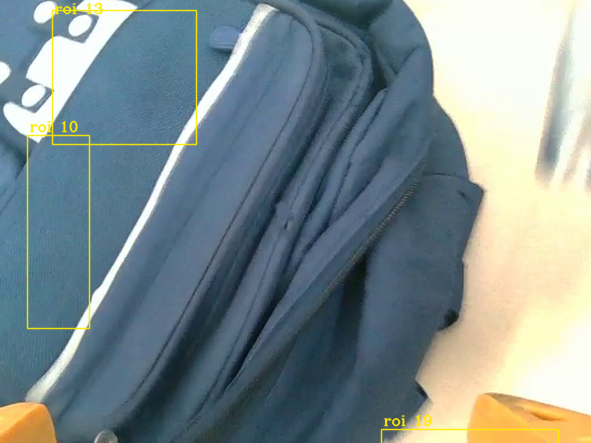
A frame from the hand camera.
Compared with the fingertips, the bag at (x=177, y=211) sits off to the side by 3.6 centimetres left.
